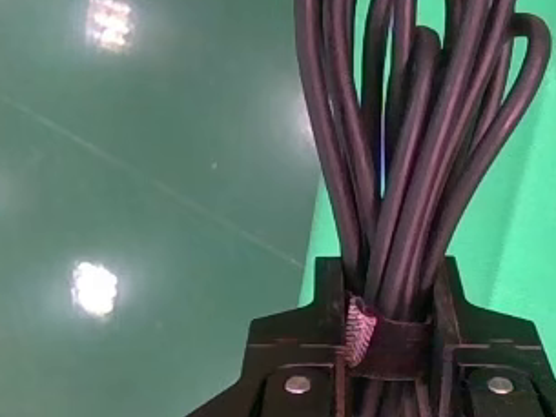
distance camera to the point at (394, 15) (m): 0.141
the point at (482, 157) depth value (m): 0.142
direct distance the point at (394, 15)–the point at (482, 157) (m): 0.030
